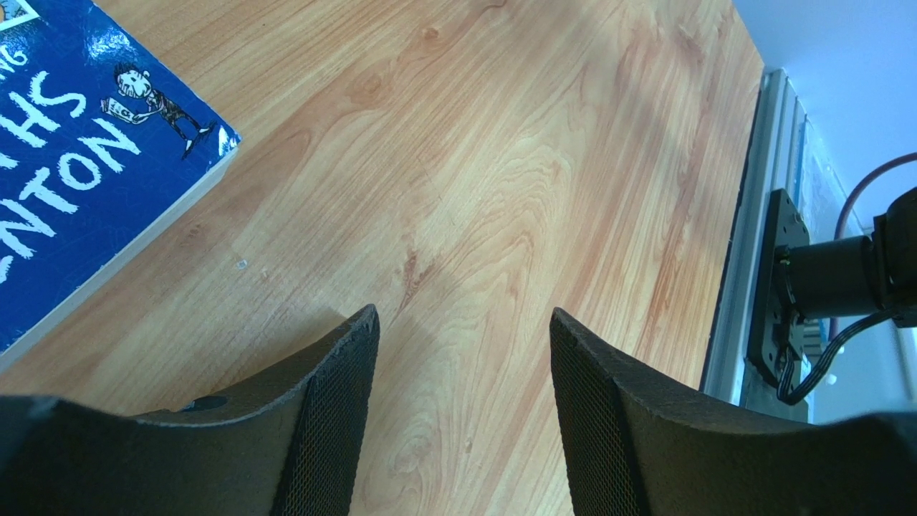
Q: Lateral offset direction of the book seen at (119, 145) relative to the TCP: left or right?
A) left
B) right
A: A) left
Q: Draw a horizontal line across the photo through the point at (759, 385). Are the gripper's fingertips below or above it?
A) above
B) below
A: A) above
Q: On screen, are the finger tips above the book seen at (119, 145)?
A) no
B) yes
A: A) no
